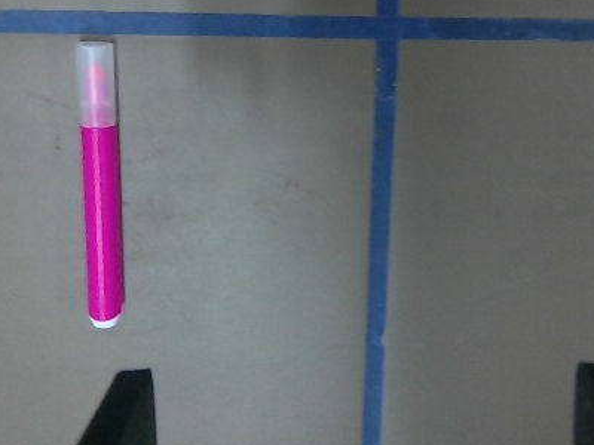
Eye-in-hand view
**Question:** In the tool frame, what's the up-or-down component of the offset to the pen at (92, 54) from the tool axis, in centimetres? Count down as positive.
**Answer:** -7.6

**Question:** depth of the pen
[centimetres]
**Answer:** 29.3

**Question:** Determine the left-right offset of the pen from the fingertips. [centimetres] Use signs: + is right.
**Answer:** -10.5

